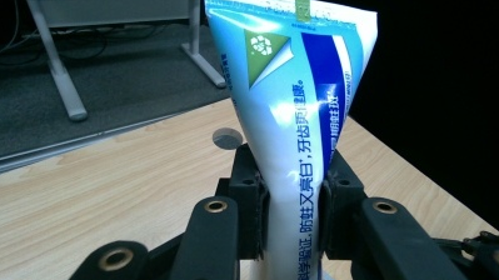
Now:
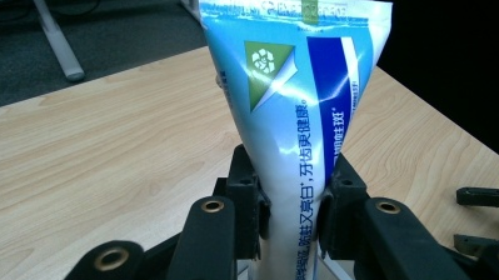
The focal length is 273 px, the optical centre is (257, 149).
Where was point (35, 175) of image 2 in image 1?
[52, 230]
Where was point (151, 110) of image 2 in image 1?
[155, 167]
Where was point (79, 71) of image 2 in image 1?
[82, 112]
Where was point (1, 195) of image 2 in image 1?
[22, 249]
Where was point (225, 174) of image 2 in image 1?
hidden
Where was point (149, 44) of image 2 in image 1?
[150, 86]
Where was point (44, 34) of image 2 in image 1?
[51, 77]
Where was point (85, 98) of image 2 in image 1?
[97, 156]
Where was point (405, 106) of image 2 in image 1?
[381, 160]
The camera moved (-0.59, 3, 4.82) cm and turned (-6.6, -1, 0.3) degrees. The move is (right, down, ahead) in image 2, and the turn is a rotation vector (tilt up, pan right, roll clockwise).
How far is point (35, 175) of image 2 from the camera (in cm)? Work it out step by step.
Same point in image 1: (52, 230)
Lens distortion: small
Without the rotation = (52, 230) rotated by (6.6, 1, -0.3) degrees = (65, 197)
Parallax in x = 65 − 35 = 30 px
Pixels from centre = 65 − 257 = -192 px
Depth = (focal length × move right − pixels from centre × move ahead) / parallax = (273 × (-0.59) − (-192) × 4.82) / 30 = (-161.07 − (-925.44)) / 30 = 764.37 / 30 = 25.5 cm
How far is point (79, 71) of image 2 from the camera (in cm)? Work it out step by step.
Same point in image 1: (82, 112)
Lens distortion: small
Without the rotation = (82, 112) rotated by (6.6, 1, -0.3) degrees = (85, 81)
Parallax in y = 81 − 71 = 10 px
Pixels from centre = 81 − 149 = -68 px
Depth = (focal length × move down − pixels from centre × move ahead) / parallax = (273 × 3 − (-68) × 4.82) / 10 = (819 − (-327.76)) / 10 = 1146.76 / 10 = 114.7 cm
